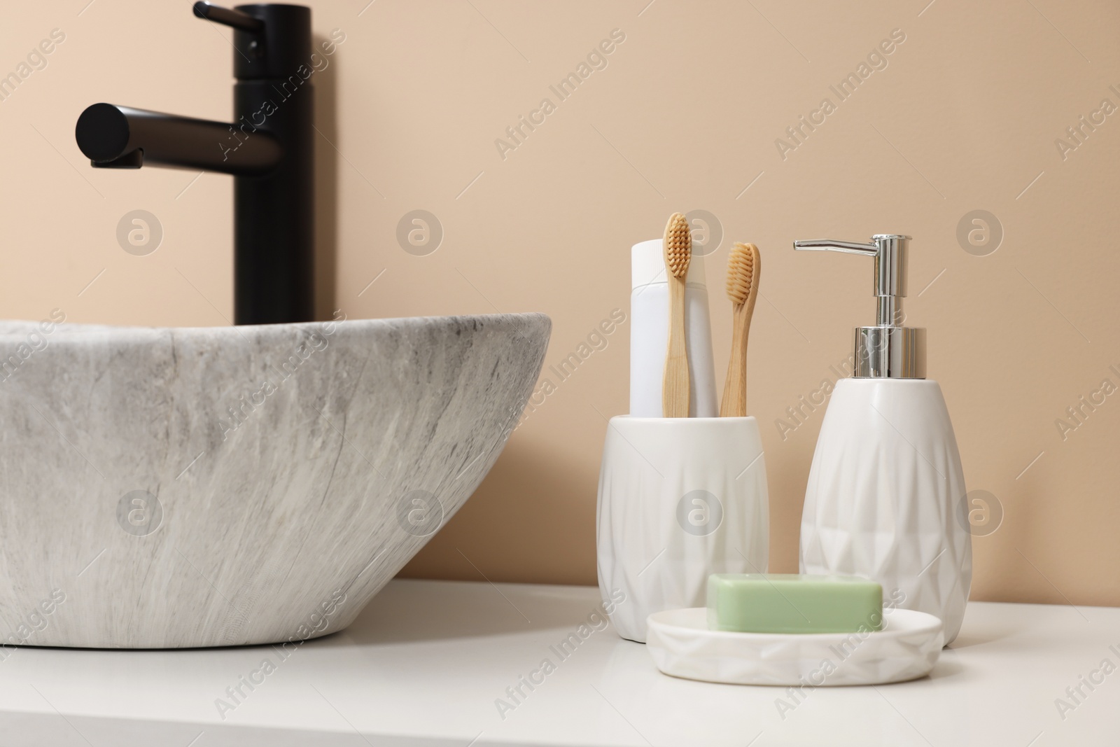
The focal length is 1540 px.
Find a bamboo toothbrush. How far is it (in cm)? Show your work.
Position in the image: (677, 318)
Edge pixels: (675, 416), (679, 213)
Size in pixels = √((679 - 675)² + (416 - 213)²) = 203 px
Physical size ≈ 9.4 cm
Distance from the camera = focal length × physical size / size in pixels = 1540 × 9.4 / 203 = 71.3 cm
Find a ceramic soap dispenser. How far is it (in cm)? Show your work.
Position in the image: (888, 463)
Edge pixels: (871, 237), (946, 640)
Size in pixels = √((946 - 871)² + (640 - 237)²) = 410 px
Physical size ≈ 18.4 cm
Distance from the camera = focal length × physical size / size in pixels = 1540 × 18.4 / 410 = 69.1 cm
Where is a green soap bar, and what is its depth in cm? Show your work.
Position in the image: (793, 603)
Edge pixels: (708, 601), (880, 605)
Size in pixels = √((880 - 708)² + (605 - 601)²) = 172 px
Physical size ≈ 7.0 cm
Distance from the camera = focal length × physical size / size in pixels = 1540 × 7.0 / 172 = 62.7 cm
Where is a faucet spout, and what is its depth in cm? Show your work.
Position in the image: (171, 142)
Edge pixels: (75, 131), (281, 153)
Size in pixels = √((281 - 75)² + (153 - 131)²) = 207 px
Physical size ≈ 9.8 cm
Distance from the camera = focal length × physical size / size in pixels = 1540 × 9.8 / 207 = 72.9 cm
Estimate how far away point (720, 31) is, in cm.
84.9
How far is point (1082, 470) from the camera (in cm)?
79.9
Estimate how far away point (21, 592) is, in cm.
66.2
